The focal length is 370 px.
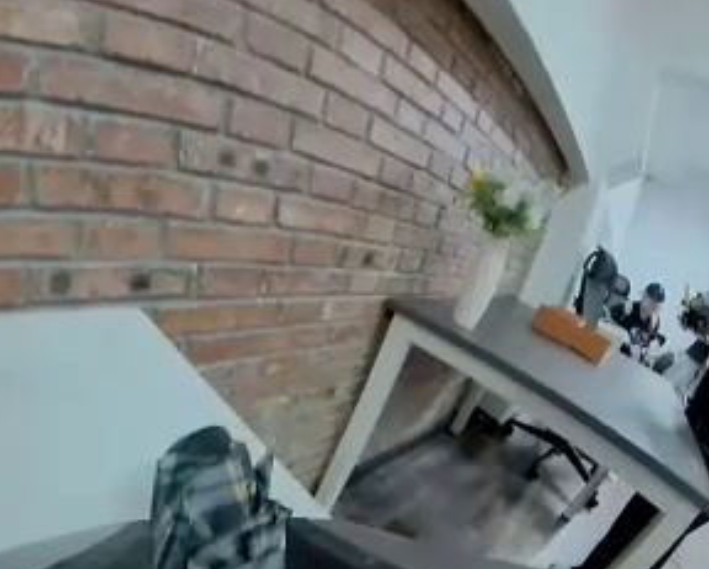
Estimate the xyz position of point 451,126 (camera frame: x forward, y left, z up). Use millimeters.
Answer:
(943, -248, 382)

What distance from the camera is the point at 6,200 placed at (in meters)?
0.29

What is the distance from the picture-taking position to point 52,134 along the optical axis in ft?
1.04

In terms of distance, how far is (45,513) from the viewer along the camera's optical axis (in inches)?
6.12

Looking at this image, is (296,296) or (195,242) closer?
(195,242)

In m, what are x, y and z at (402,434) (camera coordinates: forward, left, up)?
(1.352, -0.197, -0.542)

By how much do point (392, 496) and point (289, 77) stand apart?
1279 millimetres

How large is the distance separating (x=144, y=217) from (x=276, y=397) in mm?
515

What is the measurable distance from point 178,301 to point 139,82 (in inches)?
12.37

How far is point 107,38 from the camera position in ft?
1.08

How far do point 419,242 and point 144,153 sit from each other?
28.69 inches

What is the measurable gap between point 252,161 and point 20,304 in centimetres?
38.6

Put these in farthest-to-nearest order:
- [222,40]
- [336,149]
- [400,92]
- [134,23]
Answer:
[400,92] > [336,149] > [222,40] > [134,23]

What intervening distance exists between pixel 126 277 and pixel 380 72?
0.58 meters

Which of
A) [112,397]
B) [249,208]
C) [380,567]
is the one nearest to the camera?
[380,567]

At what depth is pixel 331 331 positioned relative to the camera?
0.85m

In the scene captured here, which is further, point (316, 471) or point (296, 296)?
point (316, 471)

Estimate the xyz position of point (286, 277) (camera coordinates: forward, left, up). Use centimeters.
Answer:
(68.2, 12.1, 1.5)

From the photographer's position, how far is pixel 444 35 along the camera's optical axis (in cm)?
80.8

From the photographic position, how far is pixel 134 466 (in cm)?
22.7

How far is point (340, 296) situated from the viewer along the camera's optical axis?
832mm

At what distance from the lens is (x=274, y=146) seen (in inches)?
22.27

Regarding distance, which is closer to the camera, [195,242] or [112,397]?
[112,397]
